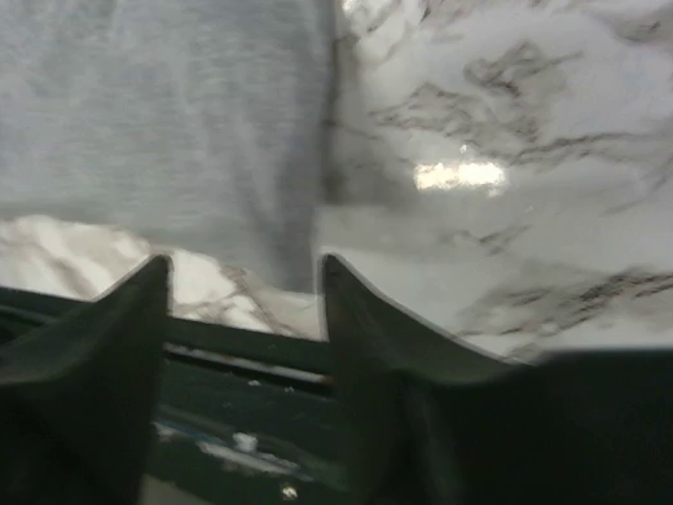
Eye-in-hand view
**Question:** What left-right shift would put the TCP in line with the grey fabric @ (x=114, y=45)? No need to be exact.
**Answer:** The left-right offset of the grey fabric @ (x=114, y=45) with respect to the end effector is 8 cm left.

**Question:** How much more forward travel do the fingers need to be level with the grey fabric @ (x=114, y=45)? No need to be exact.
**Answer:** Moving straight along its axis, the tool tip reaches the level of the grey fabric @ (x=114, y=45) after 17 cm.

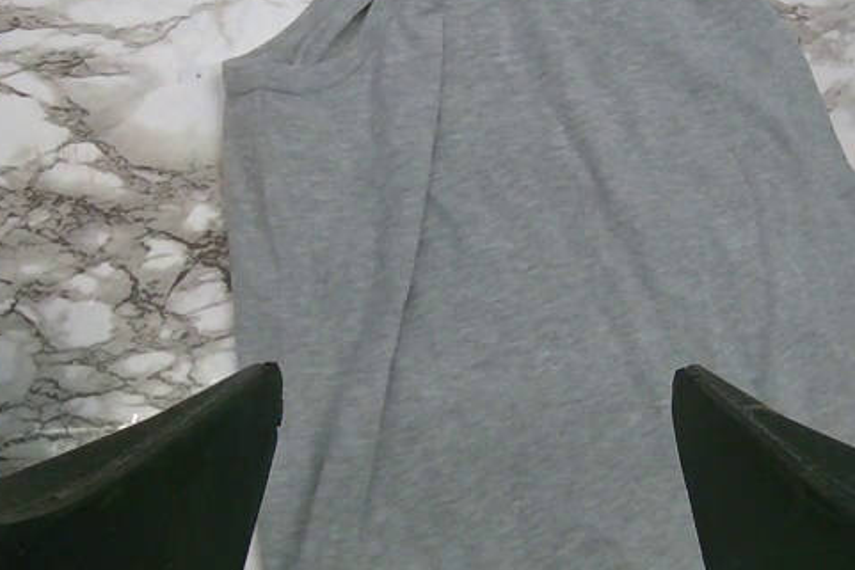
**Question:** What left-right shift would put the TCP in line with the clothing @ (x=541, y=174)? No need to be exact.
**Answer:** The left-right offset of the clothing with respect to the end effector is 3 cm right.

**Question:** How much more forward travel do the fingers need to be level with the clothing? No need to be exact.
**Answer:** Moving straight along its axis, the tool tip reaches the level of the clothing after 21 cm.

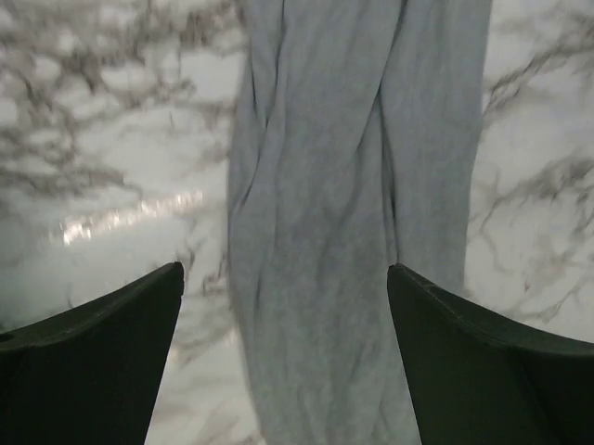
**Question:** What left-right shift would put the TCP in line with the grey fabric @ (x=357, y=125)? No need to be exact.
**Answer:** The left-right offset of the grey fabric with respect to the end effector is 6 cm right.

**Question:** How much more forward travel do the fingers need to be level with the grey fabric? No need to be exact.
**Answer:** Moving straight along its axis, the tool tip reaches the level of the grey fabric after 19 cm.

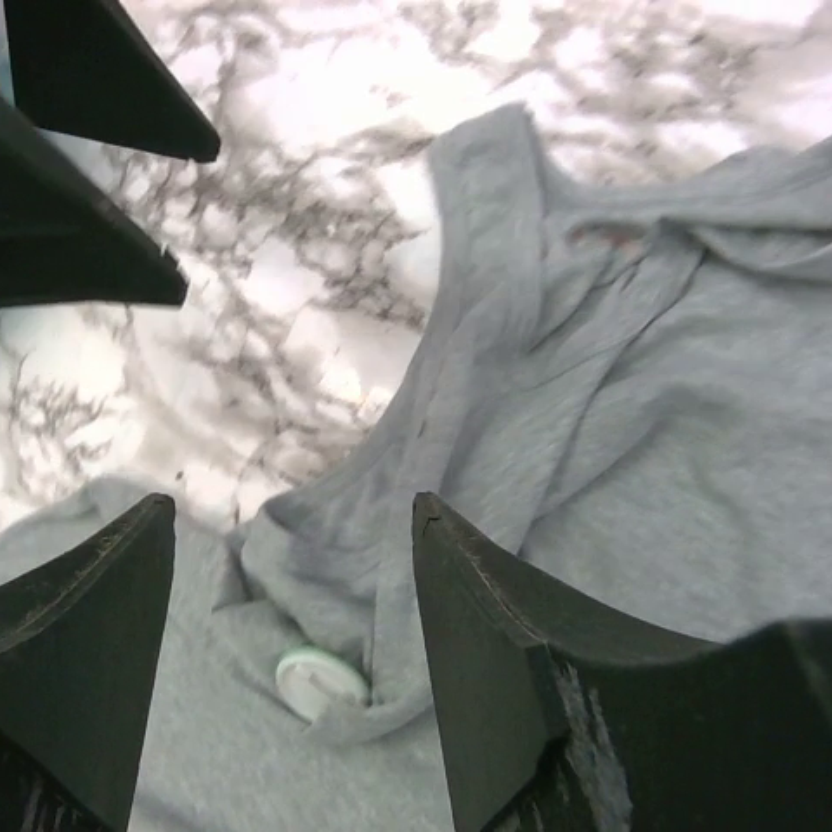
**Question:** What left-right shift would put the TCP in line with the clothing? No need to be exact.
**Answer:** The left-right offset of the clothing with respect to the end effector is 13 cm right.

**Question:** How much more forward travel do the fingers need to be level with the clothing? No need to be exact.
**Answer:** Moving straight along its axis, the tool tip reaches the level of the clothing after 10 cm.

